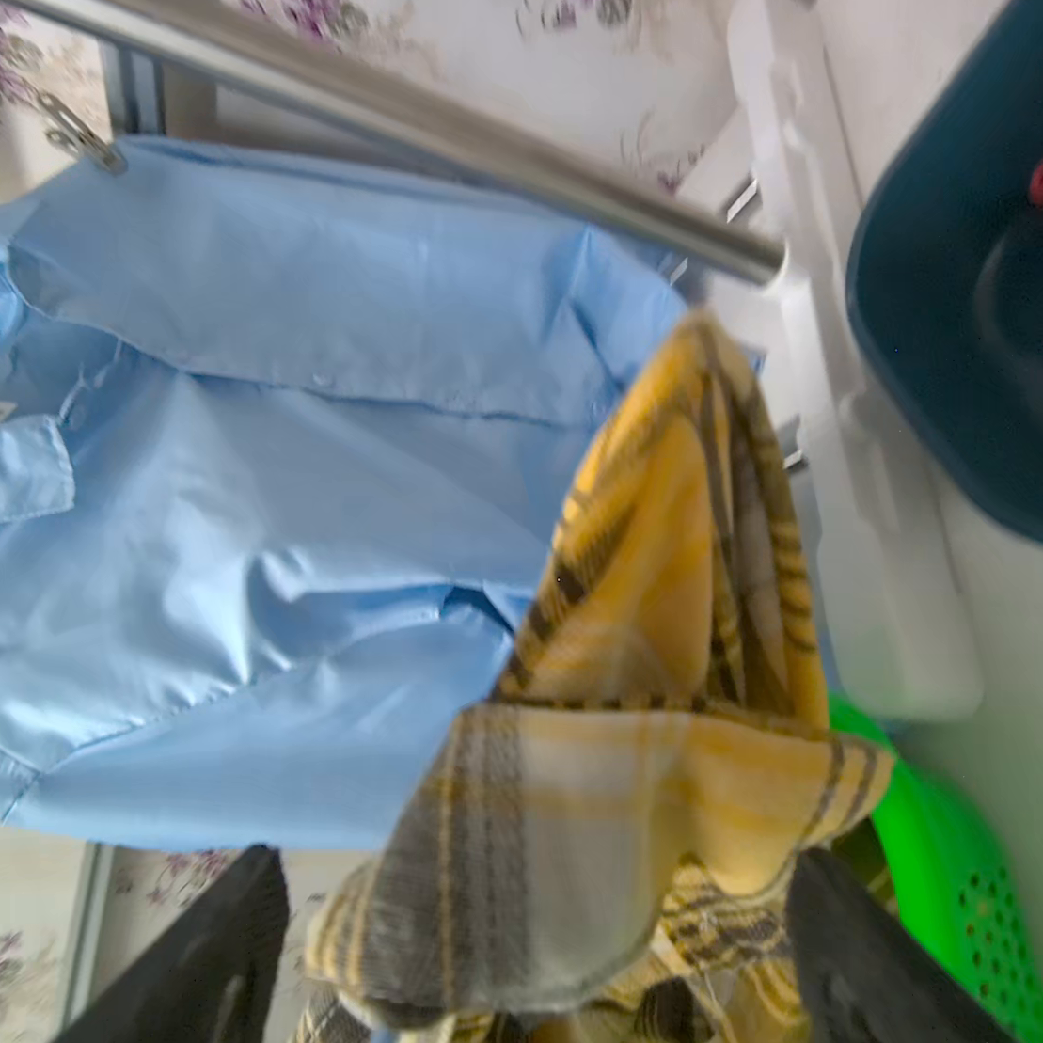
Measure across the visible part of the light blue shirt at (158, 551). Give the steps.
True size ≈ 41.7 cm
Edges: (20, 824), (354, 166)
Size in pixels = √((354 - 20)² + (824 - 166)²) = 738 px
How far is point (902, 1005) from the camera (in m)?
0.061
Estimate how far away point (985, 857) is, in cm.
21.0
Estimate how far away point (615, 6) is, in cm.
43.0
